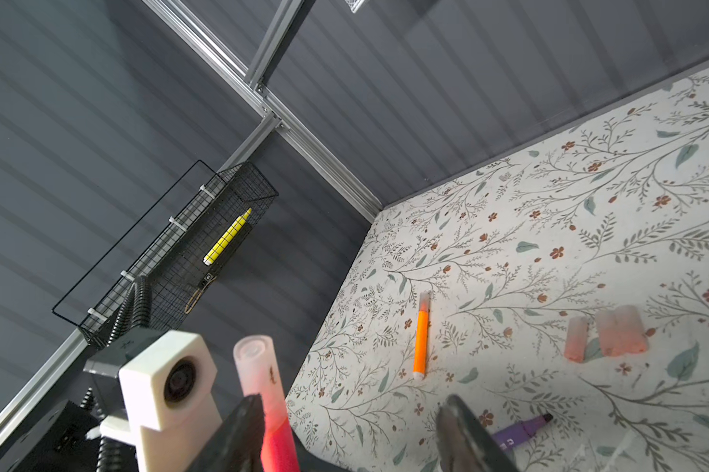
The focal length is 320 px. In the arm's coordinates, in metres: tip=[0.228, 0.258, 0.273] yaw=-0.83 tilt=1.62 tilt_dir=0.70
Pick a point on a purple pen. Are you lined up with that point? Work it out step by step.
Purple pen: at (522, 429)
Spot straight below the gripper: below the image
Error right in the image ≈ -0.021 m
Error up in the image ≈ 0.134 m
Image right, in the arm's axes = (cos(yaw), sin(yaw)) = (cos(-0.83), sin(-0.83)) = (0.675, -0.738)
Image up, in the arm's axes = (-sin(yaw), cos(yaw)) = (0.738, 0.675)
Move = error right × image right + error up × image up = -0.021 × (0.675, -0.738) + 0.134 × (0.738, 0.675) = (0.085, 0.106) m
Target = tip + move = (0.228, 0.258) + (0.085, 0.106) = (0.313, 0.364) m
Length of the move = √(0.085² + 0.106²) = 0.136 m
Lined up (within 0.02 m)? 0.136 ≥ 0.02, so no
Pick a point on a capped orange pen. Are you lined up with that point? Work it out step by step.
Capped orange pen: at (421, 342)
Spot straight below the gripper: below the image
Error right in the image ≈ -0.093 m
Error up in the image ≈ 0.295 m
Image right, in the arm's axes = (cos(yaw), sin(yaw)) = (cos(-0.83), sin(-0.83)) = (0.675, -0.738)
Image up, in the arm's axes = (-sin(yaw), cos(yaw)) = (0.738, 0.675)
Move = error right × image right + error up × image up = -0.093 × (0.675, -0.738) + 0.295 × (0.738, 0.675) = (0.155, 0.268) m
Target = tip + move = (0.228, 0.258) + (0.155, 0.268) = (0.383, 0.526) m
Length of the move = √(0.155² + 0.268²) = 0.310 m
Lined up (within 0.02 m)? 0.310 ≥ 0.02, so no
